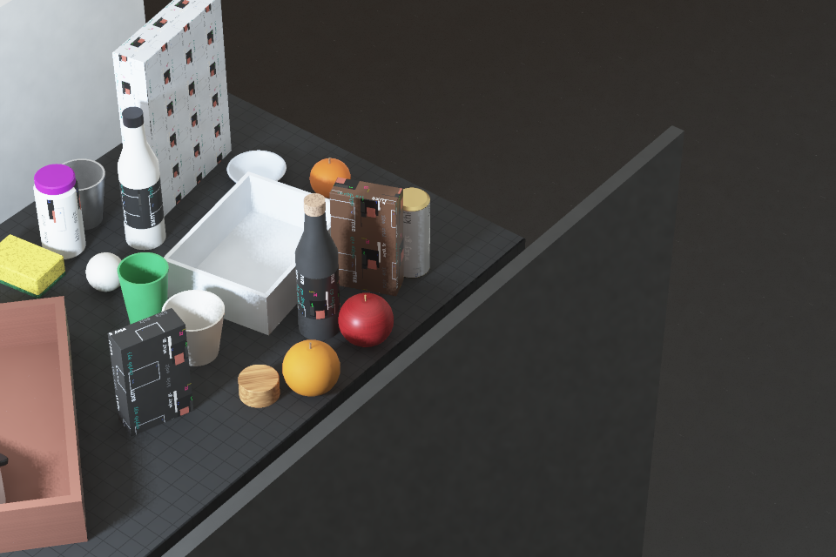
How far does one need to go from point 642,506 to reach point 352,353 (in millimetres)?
617

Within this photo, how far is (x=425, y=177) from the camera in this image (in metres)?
4.877

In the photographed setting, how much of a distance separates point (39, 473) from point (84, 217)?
50.8 centimetres

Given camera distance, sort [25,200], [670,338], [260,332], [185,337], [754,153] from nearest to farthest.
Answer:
1. [185,337]
2. [260,332]
3. [25,200]
4. [670,338]
5. [754,153]

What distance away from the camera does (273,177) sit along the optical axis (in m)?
3.325

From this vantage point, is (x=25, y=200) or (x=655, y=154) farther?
(x=25, y=200)

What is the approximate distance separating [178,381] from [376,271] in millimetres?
367

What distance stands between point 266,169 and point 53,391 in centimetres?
56.6

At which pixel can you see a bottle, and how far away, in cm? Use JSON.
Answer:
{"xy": [140, 185], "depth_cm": 312.2}

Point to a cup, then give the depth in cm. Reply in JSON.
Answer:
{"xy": [199, 323], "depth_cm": 303.8}

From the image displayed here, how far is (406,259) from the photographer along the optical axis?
10.247ft

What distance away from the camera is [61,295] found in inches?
122.92

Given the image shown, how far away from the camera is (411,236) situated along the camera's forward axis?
121.77 inches

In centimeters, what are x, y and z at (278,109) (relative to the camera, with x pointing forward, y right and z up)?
(507.5, -33.0, 40.0)

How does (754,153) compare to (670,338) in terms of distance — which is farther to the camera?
(754,153)

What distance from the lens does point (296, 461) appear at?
2.435 metres

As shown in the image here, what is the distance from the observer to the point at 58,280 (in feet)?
10.316

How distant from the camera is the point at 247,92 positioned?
201.79 inches

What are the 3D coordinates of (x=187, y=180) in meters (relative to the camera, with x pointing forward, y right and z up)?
(3.288, -0.352, 0.150)
